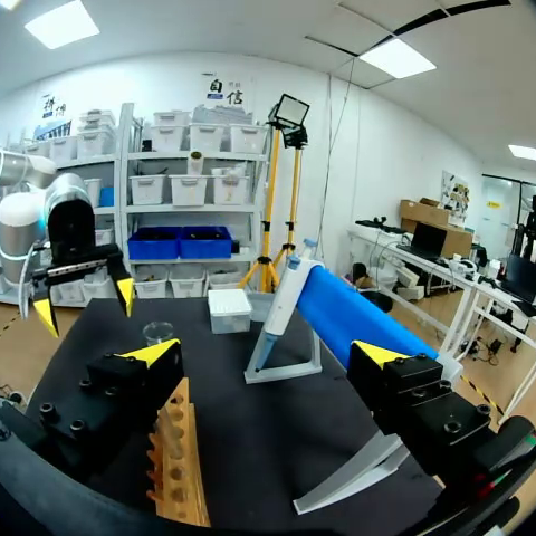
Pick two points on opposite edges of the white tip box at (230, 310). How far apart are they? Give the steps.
Actual size ≈ 10.7 cm
Edge pixels: (209, 312), (252, 309)
Size in pixels = sqrt((252 - 209)^2 + (312 - 309)^2) = 43 px
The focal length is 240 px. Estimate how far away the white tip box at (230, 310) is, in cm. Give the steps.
Depth = focal length * actual size / size in pixels = 240 * 10.7 / 43 = 59.7 cm
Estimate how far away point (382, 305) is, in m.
1.650
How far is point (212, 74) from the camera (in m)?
1.799
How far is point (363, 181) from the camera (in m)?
2.656
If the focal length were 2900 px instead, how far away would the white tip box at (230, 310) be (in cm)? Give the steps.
Depth = focal length * actual size / size in pixels = 2900 * 10.7 / 43 = 721.6 cm
